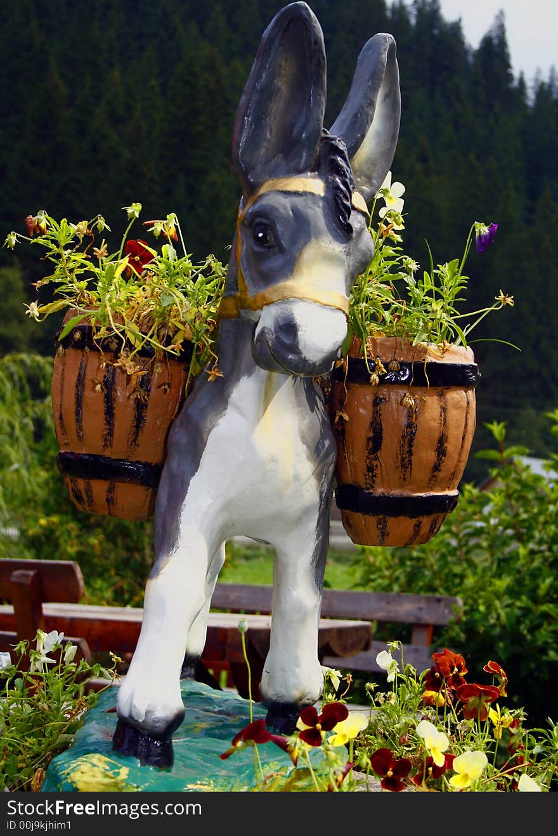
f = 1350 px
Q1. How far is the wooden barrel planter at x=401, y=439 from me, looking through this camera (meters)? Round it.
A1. 1.3 meters

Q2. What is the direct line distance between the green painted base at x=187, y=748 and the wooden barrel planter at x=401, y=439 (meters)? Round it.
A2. 0.4 meters

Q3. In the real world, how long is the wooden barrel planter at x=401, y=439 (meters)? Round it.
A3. 0.2 meters

